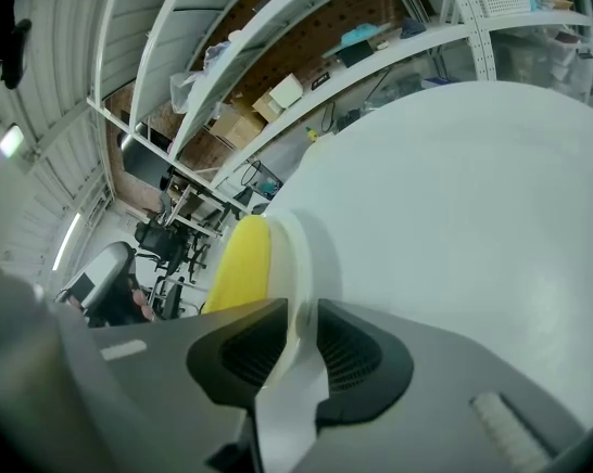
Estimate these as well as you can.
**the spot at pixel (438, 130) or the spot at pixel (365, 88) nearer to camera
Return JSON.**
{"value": "spot at pixel (438, 130)"}

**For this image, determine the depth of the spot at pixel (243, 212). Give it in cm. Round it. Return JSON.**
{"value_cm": 191}

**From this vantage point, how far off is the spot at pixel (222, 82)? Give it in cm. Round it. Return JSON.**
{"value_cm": 72}

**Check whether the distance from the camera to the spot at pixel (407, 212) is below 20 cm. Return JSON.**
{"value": true}

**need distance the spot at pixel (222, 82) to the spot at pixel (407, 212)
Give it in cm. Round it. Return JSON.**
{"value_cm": 123}

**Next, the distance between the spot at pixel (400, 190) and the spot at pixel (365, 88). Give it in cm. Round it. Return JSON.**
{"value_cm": 128}

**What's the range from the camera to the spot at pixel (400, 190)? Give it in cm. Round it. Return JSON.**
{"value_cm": 11}

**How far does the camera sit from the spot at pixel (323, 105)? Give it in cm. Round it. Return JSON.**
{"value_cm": 106}

